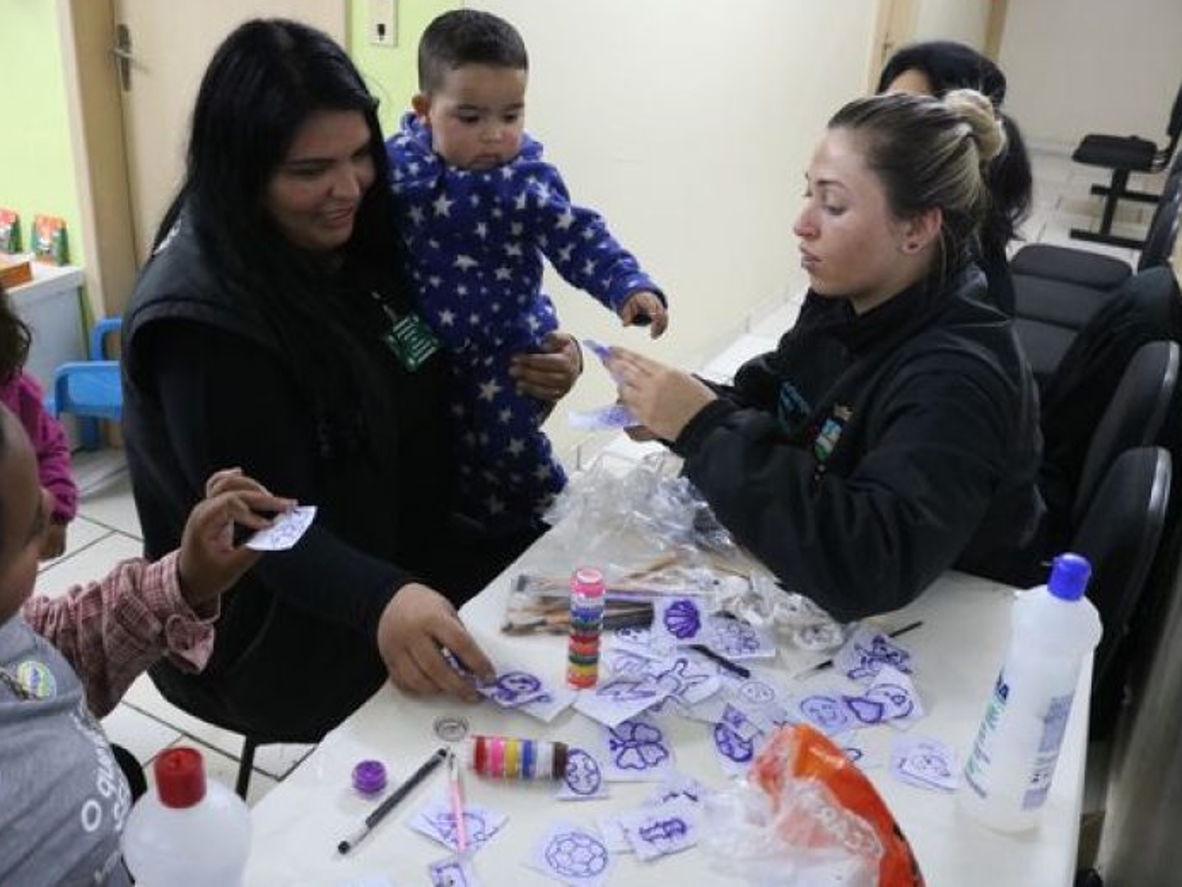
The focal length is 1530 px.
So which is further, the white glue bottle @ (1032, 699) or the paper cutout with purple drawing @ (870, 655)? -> the paper cutout with purple drawing
